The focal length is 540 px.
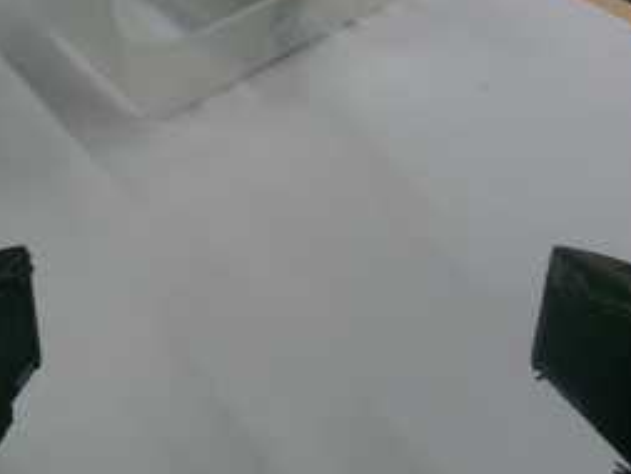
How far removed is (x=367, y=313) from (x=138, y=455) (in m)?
0.107

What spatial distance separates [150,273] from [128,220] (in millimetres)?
31

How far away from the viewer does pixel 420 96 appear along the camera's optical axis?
0.318 m

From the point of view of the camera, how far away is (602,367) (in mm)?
82

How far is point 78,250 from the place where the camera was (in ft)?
0.758

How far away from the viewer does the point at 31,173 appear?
25.1 cm

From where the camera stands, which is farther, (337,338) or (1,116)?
(1,116)

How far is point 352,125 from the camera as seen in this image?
297mm

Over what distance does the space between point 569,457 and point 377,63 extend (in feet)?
0.739

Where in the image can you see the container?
[210, 13]

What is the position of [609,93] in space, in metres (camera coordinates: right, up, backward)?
(0.168, 0.083, -0.339)

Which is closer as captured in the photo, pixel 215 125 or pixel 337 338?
pixel 337 338

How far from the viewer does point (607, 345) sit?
0.266 ft

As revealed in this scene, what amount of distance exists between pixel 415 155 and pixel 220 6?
14.5 cm

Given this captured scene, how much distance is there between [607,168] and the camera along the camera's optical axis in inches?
11.95

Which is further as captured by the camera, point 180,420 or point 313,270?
point 313,270

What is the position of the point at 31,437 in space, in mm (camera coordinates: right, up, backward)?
(-104, -74, -185)

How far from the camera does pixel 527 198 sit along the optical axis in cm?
28.4
